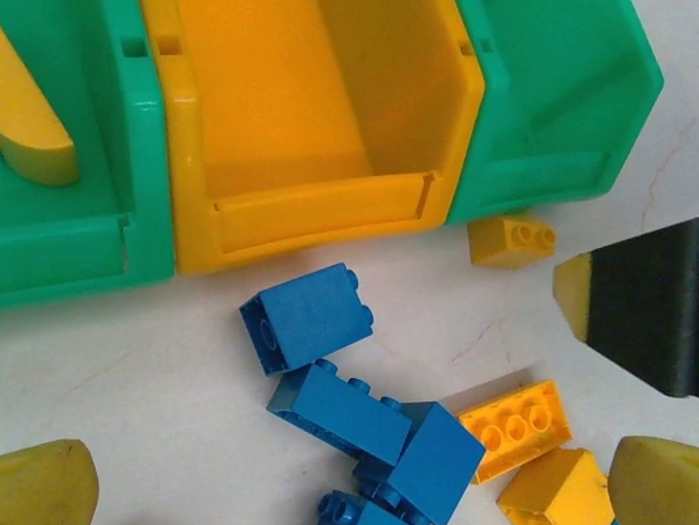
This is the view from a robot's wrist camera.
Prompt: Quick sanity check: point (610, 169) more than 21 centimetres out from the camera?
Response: Yes

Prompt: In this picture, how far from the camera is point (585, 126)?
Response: Approximately 28.8 centimetres

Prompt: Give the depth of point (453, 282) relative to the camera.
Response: Approximately 26.9 centimetres

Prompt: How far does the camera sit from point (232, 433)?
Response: Approximately 20.3 centimetres

